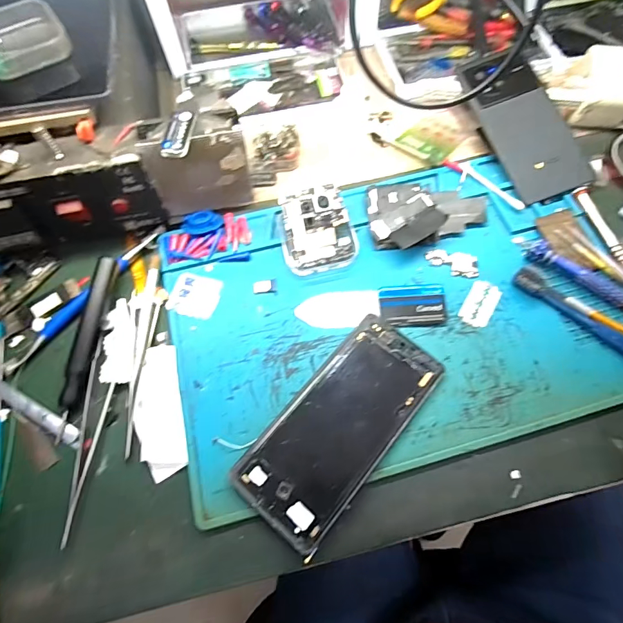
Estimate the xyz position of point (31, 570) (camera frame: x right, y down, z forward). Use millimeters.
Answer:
(-182, 169, 260)

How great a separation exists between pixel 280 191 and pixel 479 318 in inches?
8.65

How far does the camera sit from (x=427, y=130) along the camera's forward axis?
0.412 m

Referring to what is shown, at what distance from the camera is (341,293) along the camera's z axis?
0.339 meters

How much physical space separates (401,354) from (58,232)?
307mm

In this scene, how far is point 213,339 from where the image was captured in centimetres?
32.6

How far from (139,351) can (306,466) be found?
0.158m

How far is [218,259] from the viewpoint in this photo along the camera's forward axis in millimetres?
354

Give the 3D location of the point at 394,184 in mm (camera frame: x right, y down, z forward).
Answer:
(78, -119, 374)

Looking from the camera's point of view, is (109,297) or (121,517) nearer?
(121,517)

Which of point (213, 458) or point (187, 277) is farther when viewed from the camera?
point (187, 277)

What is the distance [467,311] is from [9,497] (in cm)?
36.8

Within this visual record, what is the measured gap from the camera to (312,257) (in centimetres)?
34.7

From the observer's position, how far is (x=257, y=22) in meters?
0.489

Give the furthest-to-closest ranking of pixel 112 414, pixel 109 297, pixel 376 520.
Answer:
pixel 109 297, pixel 112 414, pixel 376 520

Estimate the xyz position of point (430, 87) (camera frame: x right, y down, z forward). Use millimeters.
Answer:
(122, -230, 411)

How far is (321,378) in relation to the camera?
0.990ft

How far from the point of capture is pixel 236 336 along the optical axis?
1.067ft

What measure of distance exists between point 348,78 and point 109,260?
32.2cm

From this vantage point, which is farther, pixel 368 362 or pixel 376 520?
pixel 368 362

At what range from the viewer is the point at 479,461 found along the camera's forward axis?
0.928 ft

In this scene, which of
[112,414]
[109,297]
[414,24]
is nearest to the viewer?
[112,414]

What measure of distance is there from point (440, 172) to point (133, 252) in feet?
0.970
